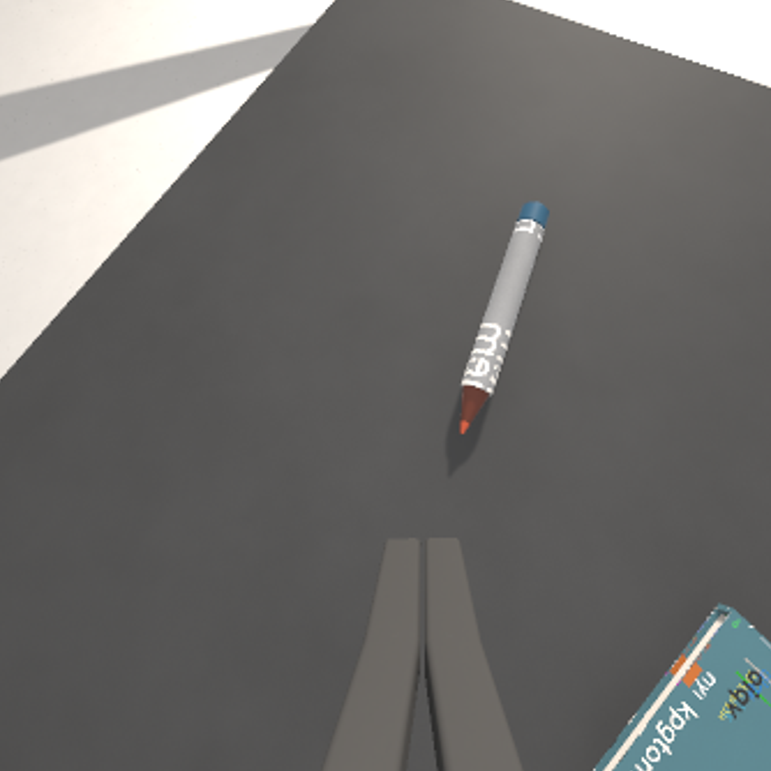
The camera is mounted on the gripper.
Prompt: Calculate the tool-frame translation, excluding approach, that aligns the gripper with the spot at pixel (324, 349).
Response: 4.3 cm to the left, 1.1 cm up

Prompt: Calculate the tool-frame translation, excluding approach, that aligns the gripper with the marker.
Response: 3.3 cm to the right, 3.0 cm up

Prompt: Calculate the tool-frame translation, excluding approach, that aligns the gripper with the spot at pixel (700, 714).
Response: 8.6 cm to the right, 7.8 cm down

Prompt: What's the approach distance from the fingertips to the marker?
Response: around 10.4 cm

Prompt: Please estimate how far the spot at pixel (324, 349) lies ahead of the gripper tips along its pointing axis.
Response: around 11.2 cm

